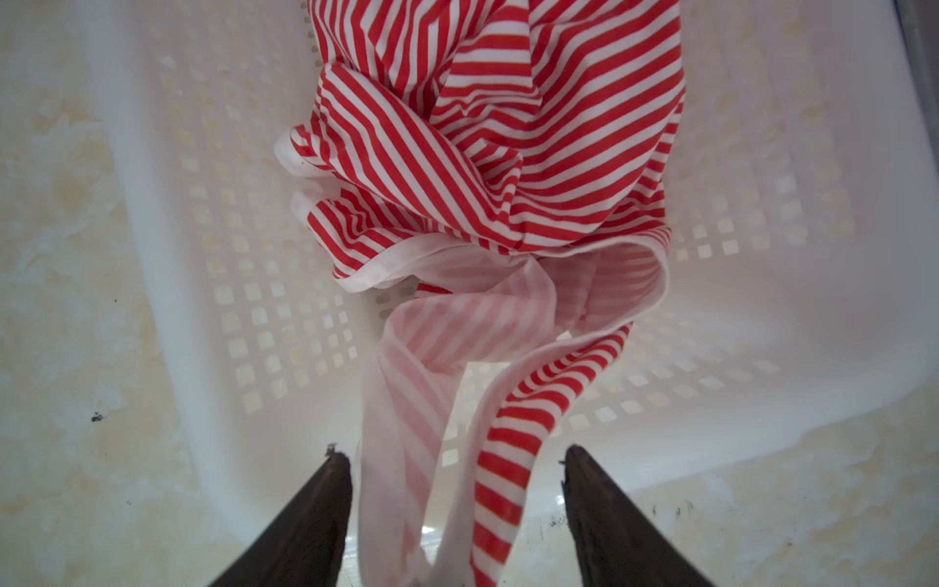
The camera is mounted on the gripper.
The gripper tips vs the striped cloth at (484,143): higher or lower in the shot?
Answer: In the shot, the gripper tips appear lower than the striped cloth at (484,143).
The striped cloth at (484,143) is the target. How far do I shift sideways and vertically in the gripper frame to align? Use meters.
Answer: It's 0.011 m to the right and 0.074 m up in the gripper's frame.
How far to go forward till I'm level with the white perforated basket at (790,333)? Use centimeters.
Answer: Roughly 4.8 cm.
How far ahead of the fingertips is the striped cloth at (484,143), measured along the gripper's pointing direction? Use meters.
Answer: 0.110 m in the pointing direction.
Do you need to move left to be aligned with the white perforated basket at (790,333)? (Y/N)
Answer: N.
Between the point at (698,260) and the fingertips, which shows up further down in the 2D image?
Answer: The fingertips are further down in the 2D image.
